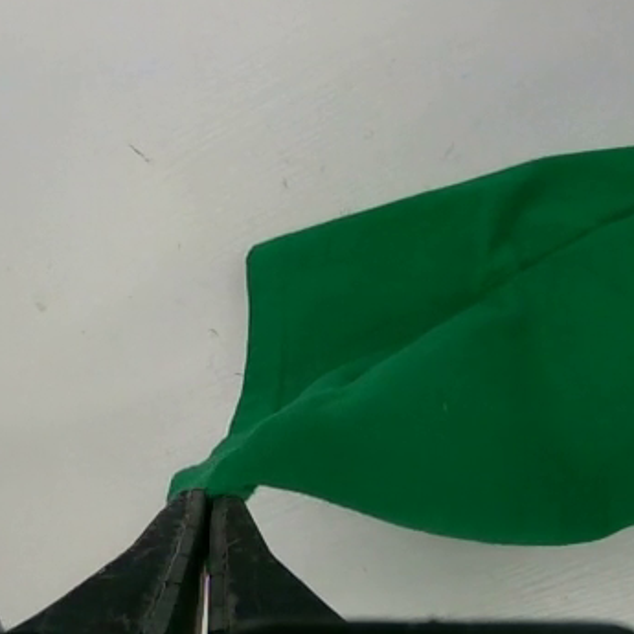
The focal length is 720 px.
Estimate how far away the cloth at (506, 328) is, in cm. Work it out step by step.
True size: about 17.8 cm
Endpoints: (482, 177), (541, 542)
Size in pixels = sqrt((541 - 482)^2 + (542 - 177)^2) = 370 px
Distance = focal length * true size / size in pixels = 720 * 17.8 / 370 = 34.6 cm
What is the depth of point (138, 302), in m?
0.42
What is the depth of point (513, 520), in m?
0.33
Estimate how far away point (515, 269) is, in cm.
33.9
